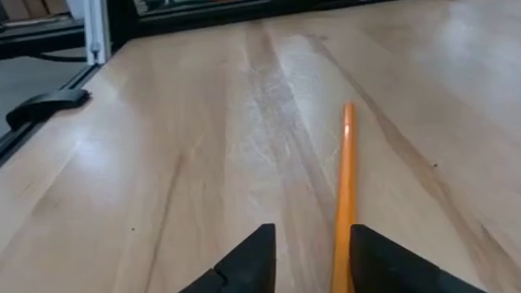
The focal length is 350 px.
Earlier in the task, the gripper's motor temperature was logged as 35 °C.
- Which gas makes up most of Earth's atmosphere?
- Nitrogen
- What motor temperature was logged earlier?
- The logged motor temperature was 35 °C.
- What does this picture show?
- A slim orange stick lies on a light wooden surface, with the black fingers of a gripper at the bottom.
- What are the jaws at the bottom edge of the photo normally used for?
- Gripping and holding objects
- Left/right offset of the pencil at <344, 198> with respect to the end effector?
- 0.6 inches right
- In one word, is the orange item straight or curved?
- Straight
